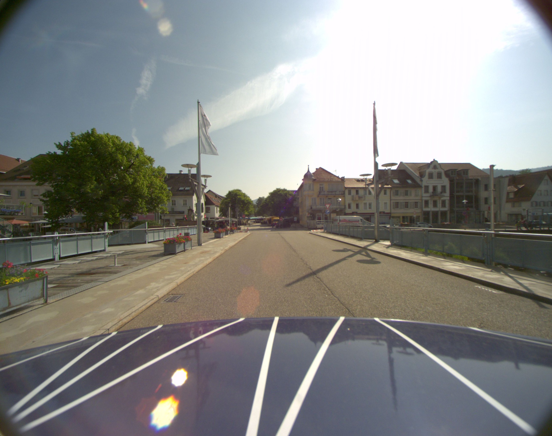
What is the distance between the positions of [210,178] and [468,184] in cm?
6283

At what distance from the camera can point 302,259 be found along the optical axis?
26.8 ft

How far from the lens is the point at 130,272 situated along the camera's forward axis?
617cm

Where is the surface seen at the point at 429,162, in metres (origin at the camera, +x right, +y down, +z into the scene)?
(41.13, -15.57, 52.41)

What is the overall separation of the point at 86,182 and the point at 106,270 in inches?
860

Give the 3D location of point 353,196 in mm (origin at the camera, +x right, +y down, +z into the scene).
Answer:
(17264, -5380, 43792)

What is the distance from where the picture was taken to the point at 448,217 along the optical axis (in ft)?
151

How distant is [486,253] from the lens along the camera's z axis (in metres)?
5.87

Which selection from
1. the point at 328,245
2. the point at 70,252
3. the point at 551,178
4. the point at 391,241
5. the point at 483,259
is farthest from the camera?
the point at 551,178

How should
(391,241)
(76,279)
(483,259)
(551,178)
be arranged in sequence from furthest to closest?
(551,178), (391,241), (483,259), (76,279)

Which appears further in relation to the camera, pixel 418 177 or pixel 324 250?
pixel 418 177

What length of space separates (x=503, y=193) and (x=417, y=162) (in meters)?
19.8

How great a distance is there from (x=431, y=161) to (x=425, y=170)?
110 inches

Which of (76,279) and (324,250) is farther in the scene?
(324,250)

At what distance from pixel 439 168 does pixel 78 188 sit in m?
64.7

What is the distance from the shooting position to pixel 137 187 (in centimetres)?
2227

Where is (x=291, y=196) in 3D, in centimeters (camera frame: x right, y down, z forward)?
(348, -568, 4724)

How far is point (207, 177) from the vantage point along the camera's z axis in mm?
12420

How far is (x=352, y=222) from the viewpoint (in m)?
36.2

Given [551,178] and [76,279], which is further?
[551,178]

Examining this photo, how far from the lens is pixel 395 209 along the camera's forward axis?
4487 cm

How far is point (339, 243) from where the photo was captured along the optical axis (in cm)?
1310

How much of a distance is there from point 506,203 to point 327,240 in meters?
68.6
